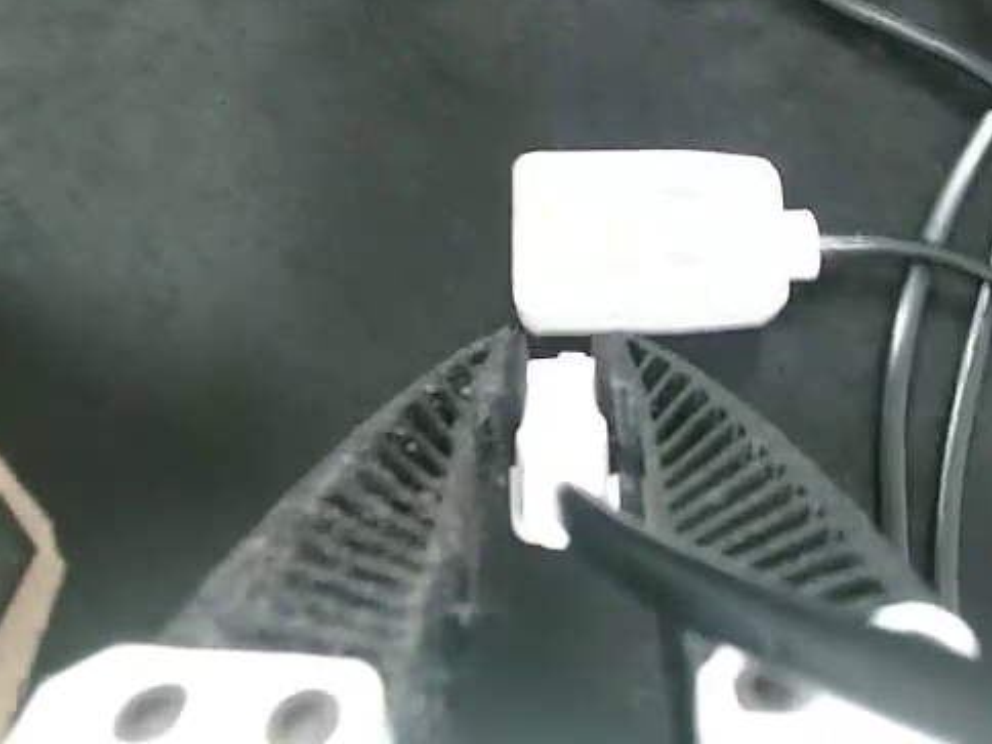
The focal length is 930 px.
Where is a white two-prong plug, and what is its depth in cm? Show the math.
Pixel: (558, 453)
Edges: (515, 450), (609, 450)
Apparent size = 609 - 515 = 94 px
Real size ~ 1.2 cm
Distance from the camera = focal length * real size / apparent size = 930 * 1.2 / 94 = 11.9 cm
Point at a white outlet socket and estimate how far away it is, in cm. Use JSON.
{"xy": [646, 242], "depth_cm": 16.5}
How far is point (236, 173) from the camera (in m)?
0.183
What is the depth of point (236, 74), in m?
0.186
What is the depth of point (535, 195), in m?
0.166
